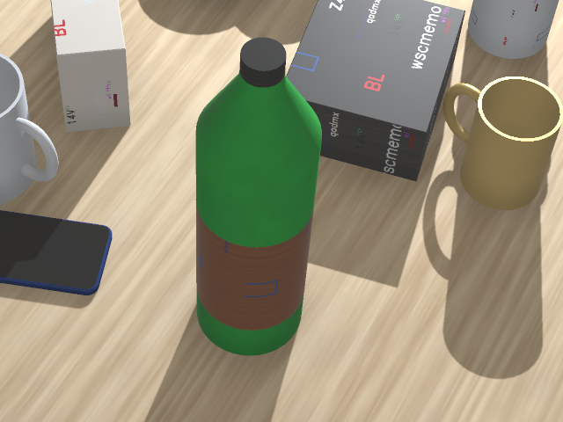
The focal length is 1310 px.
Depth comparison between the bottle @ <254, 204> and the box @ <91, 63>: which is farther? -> The box
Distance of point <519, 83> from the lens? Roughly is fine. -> 1.14 m
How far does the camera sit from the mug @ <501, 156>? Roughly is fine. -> 1.12 m
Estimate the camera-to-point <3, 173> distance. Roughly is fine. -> 1.12 m
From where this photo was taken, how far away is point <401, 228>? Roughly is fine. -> 1.16 m
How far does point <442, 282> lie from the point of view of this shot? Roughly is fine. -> 1.12 m
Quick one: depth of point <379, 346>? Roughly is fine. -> 1.08 m
